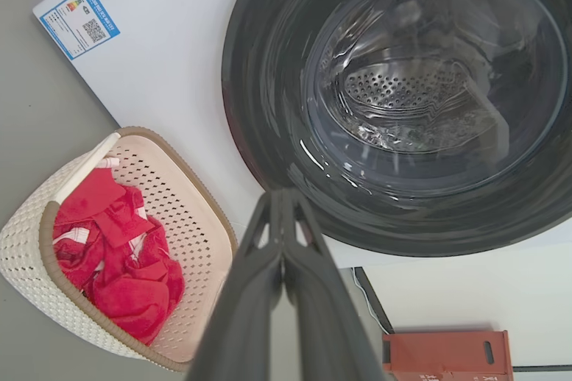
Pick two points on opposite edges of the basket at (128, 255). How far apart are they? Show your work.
Actual size ≈ 26.2 cm
Endpoints: (68, 329), (194, 176)
Size in pixels = √((194 - 68)² + (329 - 176)²) = 198 px
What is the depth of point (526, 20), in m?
0.387
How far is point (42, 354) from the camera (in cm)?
45.5
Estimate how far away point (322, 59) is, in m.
0.483
